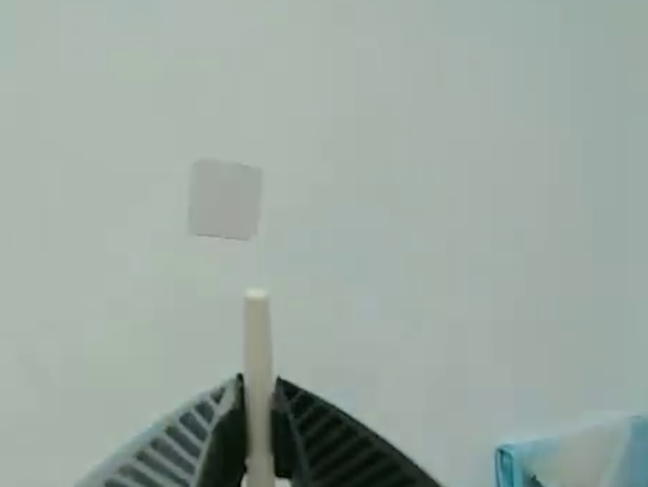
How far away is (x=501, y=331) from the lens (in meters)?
0.63

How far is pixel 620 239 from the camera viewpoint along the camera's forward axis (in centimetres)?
67.8

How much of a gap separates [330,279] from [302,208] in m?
0.06

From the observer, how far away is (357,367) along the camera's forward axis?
554 millimetres

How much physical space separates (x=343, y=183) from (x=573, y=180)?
0.837ft

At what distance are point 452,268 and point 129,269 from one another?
286mm

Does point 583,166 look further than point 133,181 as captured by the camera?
Yes

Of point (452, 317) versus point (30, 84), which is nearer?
point (30, 84)

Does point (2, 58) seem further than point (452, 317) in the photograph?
No

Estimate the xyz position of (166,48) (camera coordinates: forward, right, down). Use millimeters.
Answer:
(437, -107, -131)

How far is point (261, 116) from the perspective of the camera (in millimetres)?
479

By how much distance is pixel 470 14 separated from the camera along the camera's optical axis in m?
0.55

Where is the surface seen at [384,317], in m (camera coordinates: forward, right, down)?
(0.558, 0.052, 0.064)

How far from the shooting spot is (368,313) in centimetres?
54.9

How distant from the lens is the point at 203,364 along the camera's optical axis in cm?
48.8

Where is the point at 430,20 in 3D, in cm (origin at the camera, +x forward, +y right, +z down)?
(53.1, 8.5, -17.9)

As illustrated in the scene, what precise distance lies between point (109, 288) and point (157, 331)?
0.05m

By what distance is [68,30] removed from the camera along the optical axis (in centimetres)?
40.5

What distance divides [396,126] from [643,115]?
28.4 cm

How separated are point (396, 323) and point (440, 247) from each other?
7.8 cm

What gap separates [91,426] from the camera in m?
0.46
